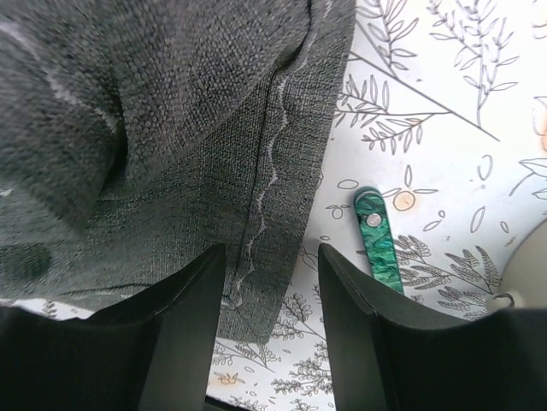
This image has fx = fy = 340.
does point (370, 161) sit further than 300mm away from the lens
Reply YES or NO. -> NO
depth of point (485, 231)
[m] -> Approximately 0.148m.
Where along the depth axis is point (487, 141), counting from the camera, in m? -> Roughly 0.128m.
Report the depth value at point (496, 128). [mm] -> That's 126mm.
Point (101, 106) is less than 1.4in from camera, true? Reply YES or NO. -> NO
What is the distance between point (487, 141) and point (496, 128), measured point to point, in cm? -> Best guess: 0.6cm.
